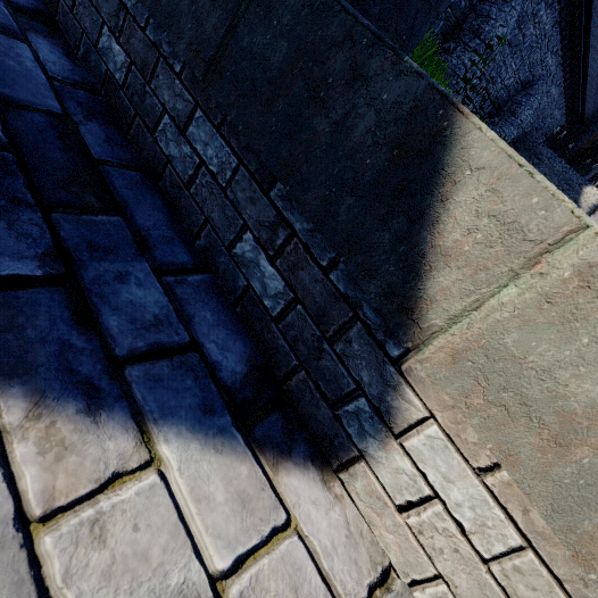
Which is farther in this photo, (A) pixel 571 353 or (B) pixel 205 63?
(B) pixel 205 63

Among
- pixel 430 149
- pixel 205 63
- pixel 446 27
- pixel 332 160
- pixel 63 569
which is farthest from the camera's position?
pixel 446 27

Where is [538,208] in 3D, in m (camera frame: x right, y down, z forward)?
(0.56, -0.21, 0.85)

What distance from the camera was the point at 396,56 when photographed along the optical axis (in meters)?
1.01

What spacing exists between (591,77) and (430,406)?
3528 centimetres

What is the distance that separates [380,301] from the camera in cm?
111

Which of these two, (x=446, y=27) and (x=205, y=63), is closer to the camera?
(x=205, y=63)

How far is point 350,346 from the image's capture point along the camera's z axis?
120 cm

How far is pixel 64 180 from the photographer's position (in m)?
1.43

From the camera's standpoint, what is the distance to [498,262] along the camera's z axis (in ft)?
2.98

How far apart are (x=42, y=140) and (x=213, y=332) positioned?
1.08 meters

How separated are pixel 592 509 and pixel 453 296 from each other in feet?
1.90

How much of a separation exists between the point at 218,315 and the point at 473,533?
1.09 m

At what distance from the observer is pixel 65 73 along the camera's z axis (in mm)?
1912

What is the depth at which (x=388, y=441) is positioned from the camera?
1.16 metres

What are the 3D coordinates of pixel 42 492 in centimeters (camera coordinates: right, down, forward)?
(-55, 41, 79)

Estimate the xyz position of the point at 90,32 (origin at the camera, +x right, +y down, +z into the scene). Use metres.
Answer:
(-1.15, -1.48, 2.00)

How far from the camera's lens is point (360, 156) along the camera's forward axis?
1.10 metres

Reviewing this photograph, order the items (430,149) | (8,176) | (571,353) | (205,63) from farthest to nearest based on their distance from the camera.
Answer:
1. (205,63)
2. (8,176)
3. (430,149)
4. (571,353)

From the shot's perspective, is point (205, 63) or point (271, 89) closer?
point (271, 89)

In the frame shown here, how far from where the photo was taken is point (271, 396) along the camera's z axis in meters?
1.36

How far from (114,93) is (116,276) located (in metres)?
1.26

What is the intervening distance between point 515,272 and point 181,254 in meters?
1.21
